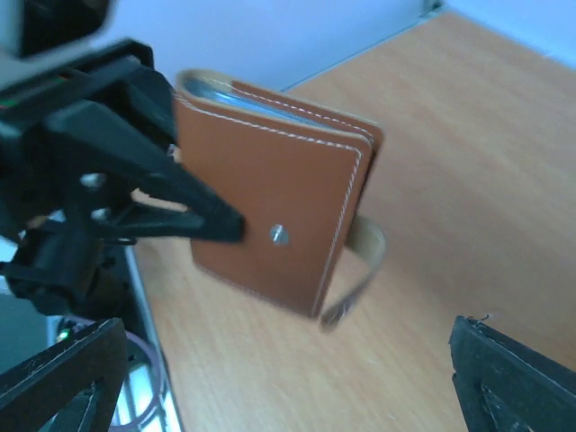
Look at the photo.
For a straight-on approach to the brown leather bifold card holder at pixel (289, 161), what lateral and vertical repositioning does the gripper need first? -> 0.000 metres right, then 0.036 metres up
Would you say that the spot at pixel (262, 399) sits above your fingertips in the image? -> No
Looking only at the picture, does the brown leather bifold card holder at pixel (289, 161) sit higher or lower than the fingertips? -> Higher
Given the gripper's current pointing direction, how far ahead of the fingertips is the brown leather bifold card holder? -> Approximately 0.044 metres
